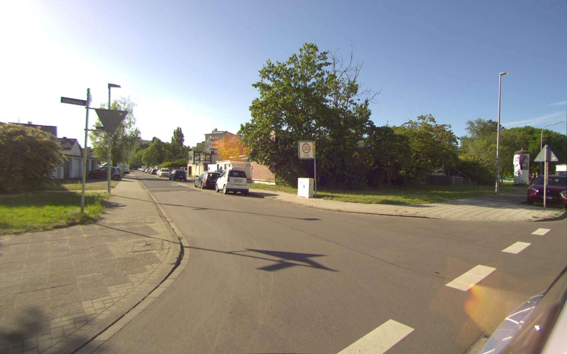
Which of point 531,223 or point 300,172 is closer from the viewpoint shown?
point 531,223

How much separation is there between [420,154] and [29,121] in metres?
68.7

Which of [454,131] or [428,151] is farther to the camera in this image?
[428,151]

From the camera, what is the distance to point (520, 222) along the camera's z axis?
9610 millimetres

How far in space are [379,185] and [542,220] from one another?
1384 cm

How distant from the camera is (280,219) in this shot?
8890mm

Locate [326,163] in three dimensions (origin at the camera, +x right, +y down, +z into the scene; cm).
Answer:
(311, -63, 1937)

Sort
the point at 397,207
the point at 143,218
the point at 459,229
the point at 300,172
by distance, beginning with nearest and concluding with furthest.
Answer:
the point at 459,229
the point at 143,218
the point at 397,207
the point at 300,172

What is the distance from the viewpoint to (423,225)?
8.38 meters

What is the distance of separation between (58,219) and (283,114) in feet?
59.3

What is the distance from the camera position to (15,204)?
31.0ft

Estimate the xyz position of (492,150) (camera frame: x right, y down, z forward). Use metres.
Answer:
(22.94, -2.46, 31.64)

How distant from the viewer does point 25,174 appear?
39.9 ft

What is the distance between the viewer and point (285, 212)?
1050cm

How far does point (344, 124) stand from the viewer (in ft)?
68.1

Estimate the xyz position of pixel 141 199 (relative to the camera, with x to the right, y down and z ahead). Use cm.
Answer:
(-635, 114, 1348)

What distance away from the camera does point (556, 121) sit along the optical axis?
4119 cm

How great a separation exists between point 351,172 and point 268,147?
7.08 metres

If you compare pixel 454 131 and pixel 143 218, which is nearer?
pixel 143 218

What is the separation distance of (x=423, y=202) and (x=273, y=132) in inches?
553

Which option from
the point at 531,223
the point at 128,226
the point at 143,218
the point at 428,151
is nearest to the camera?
the point at 128,226

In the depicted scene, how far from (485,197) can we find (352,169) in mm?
8815

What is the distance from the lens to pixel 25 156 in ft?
39.8
